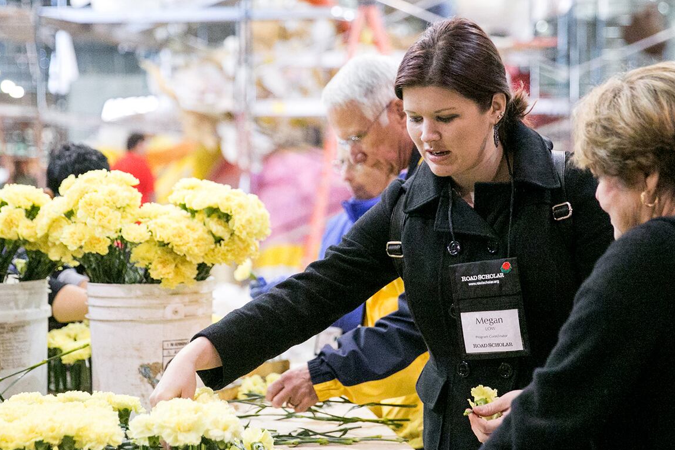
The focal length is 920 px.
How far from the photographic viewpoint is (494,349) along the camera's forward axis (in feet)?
5.97

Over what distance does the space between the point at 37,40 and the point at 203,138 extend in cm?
139

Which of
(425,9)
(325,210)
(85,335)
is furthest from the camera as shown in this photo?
(425,9)

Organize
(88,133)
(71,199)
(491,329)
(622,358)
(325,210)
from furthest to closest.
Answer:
(88,133)
(325,210)
(71,199)
(491,329)
(622,358)

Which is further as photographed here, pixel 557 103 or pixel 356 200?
pixel 557 103

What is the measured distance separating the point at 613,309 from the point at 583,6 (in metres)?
7.64

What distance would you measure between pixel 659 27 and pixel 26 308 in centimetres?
710

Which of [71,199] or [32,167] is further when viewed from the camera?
[32,167]

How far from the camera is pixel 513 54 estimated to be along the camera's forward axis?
7.34m

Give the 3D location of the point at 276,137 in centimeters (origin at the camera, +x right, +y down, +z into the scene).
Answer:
(-43, -62, 646)

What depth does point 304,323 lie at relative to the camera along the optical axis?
2058mm

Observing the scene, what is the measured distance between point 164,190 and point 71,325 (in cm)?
425

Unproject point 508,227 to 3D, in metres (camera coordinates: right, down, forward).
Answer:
(0.34, 0.01, 1.87)

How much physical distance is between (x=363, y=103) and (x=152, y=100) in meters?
6.32

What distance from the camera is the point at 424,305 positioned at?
1.92 metres

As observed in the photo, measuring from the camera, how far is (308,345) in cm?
365

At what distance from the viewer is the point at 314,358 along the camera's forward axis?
7.72 feet

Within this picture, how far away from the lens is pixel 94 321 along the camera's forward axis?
7.33ft

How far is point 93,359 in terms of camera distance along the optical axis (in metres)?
2.24

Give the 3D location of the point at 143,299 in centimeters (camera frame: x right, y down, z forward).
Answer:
(-46, 18, 219)

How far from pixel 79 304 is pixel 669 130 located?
1932mm

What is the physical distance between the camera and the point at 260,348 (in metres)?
1.97

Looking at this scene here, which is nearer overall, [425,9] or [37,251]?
[37,251]
